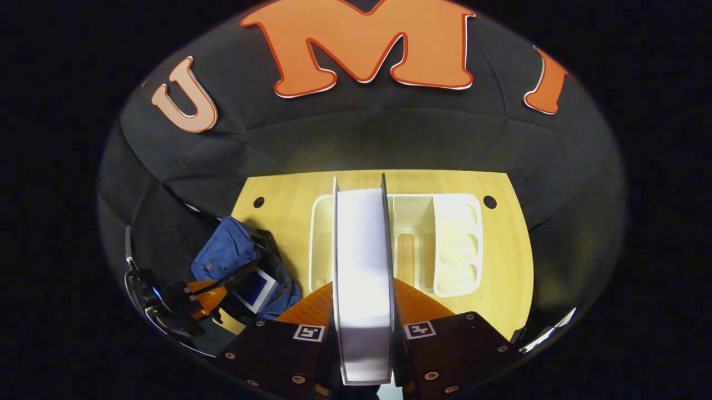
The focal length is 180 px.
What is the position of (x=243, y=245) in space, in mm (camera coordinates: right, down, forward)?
(-325, 135, 425)

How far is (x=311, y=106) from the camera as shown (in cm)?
29.7

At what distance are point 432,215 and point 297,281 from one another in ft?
1.41

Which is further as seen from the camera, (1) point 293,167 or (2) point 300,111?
(1) point 293,167

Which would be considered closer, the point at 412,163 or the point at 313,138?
the point at 313,138

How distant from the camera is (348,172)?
62.4 cm

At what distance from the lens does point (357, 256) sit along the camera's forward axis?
4.59 inches

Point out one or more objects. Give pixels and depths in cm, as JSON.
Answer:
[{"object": "book", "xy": [361, 266], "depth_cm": 11.3}, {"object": "schoolbag", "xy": [228, 253], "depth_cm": 41.1}]

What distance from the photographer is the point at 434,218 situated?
325 millimetres

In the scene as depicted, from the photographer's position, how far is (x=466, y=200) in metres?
0.31

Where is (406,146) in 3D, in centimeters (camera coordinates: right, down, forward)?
(13.1, -17.3, 43.6)

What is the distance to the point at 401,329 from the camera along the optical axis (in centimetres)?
6.7

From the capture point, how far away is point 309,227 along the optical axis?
54.7 centimetres

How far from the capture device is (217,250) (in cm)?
41.2

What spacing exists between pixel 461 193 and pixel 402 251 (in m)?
0.31

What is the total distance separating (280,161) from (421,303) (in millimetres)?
593

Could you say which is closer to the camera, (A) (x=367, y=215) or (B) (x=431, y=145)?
(A) (x=367, y=215)

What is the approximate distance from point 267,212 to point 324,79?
540 mm
